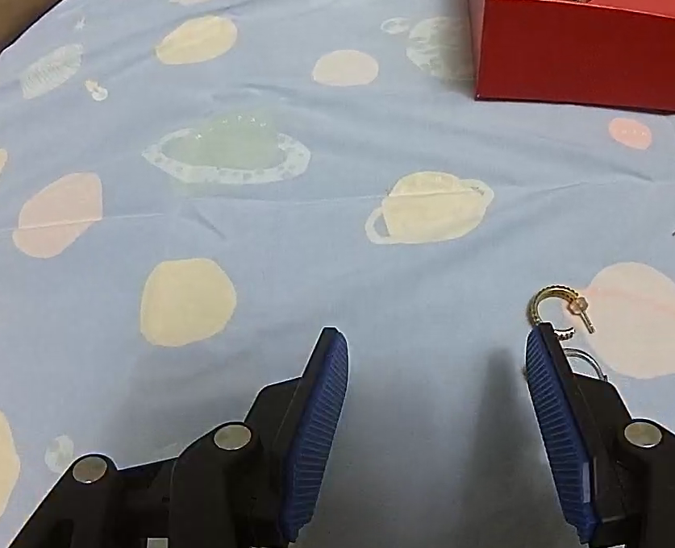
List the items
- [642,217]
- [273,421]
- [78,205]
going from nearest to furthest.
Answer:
1. [273,421]
2. [642,217]
3. [78,205]

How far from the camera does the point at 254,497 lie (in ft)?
0.249

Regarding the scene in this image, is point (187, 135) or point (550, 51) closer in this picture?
point (550, 51)

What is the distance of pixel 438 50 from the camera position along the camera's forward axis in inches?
8.25

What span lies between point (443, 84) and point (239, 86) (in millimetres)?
91

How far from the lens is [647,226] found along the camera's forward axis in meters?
0.151

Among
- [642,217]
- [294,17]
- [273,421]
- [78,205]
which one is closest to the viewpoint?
[273,421]

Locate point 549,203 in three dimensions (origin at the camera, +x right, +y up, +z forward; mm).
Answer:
(73, 24, 161)

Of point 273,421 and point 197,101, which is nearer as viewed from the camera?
point 273,421

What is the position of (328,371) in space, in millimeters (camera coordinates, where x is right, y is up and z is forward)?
(-2, -22, 110)

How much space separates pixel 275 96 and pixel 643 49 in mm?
153

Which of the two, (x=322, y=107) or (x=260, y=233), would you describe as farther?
(x=322, y=107)

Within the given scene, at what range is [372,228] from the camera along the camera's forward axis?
6.51 inches

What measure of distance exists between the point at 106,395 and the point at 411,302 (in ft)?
0.338

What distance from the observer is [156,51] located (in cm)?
23.8

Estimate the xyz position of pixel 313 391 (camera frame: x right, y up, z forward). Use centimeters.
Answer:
(-0.5, -2.4, 10.0)

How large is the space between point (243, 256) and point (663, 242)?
5.71 inches

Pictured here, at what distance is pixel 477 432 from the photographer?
12.9 cm

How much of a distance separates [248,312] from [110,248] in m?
0.065

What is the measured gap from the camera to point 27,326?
163mm

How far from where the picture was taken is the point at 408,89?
19.8 centimetres

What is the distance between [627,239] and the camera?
150 mm

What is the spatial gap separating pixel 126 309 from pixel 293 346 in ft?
0.203
